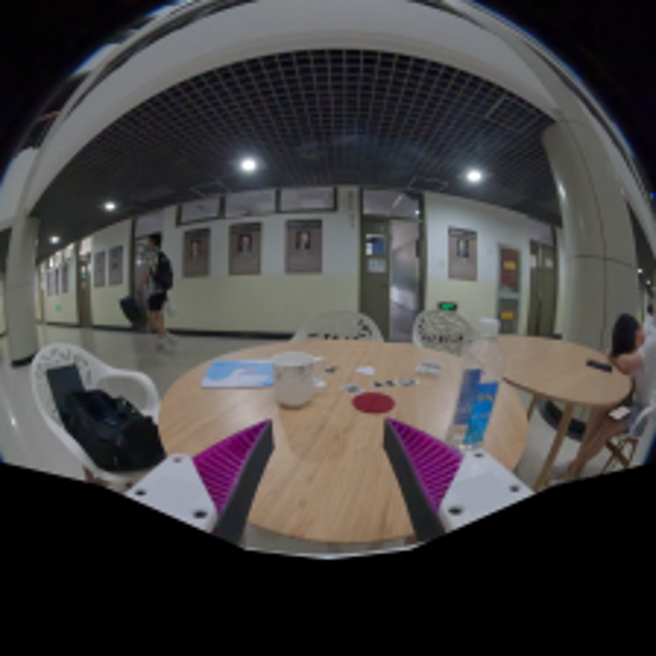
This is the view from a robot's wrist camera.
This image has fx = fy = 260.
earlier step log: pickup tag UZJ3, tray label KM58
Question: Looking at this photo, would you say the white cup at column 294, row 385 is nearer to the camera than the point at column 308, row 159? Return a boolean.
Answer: true

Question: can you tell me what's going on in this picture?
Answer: a gripper with purple ribbed fingers reaches over a round wooden table holding a white cup, a clear bottle and a red disc, in a hallway with framed portraits on the wall.

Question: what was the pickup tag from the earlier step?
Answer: the pickup tag was UZJ3.

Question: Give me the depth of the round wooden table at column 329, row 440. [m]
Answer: 0.39

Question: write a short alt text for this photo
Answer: fisheye view of a two-fingered gripper over a wooden table in an indoor corridor.

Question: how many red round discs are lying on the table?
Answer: just one

